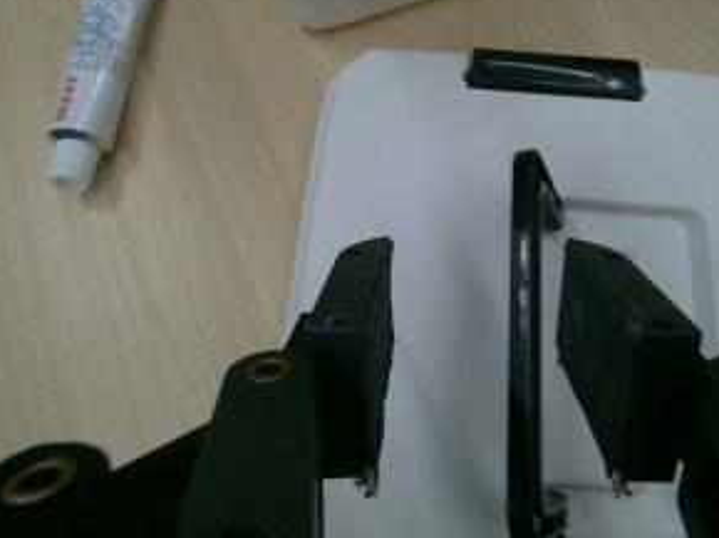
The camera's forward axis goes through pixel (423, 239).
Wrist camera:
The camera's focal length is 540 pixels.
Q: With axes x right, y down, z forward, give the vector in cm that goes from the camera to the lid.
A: [-13.2, -3.1, 20.4]
